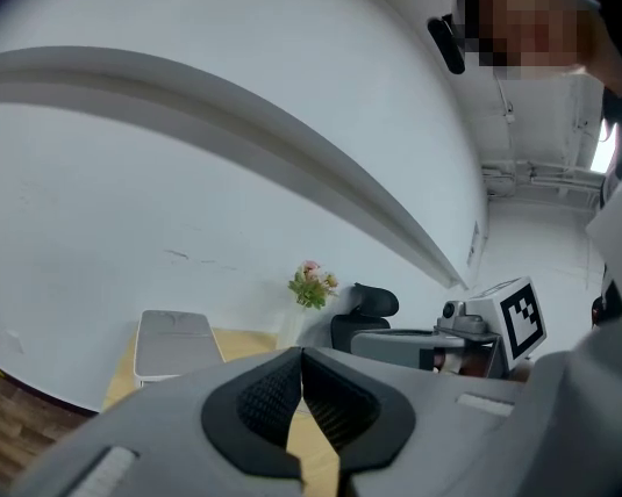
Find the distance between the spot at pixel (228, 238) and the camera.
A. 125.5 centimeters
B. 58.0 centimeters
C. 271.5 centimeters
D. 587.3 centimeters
B. 58.0 centimeters

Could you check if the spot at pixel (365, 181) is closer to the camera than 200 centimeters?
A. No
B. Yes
B. Yes

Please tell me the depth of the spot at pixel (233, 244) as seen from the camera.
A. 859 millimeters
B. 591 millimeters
B. 591 millimeters

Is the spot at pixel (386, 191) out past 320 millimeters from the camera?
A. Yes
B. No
A. Yes

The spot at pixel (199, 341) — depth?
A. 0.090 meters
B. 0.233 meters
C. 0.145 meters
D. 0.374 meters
D. 0.374 meters

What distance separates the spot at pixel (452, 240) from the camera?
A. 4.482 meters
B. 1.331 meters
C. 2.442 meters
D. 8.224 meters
B. 1.331 meters

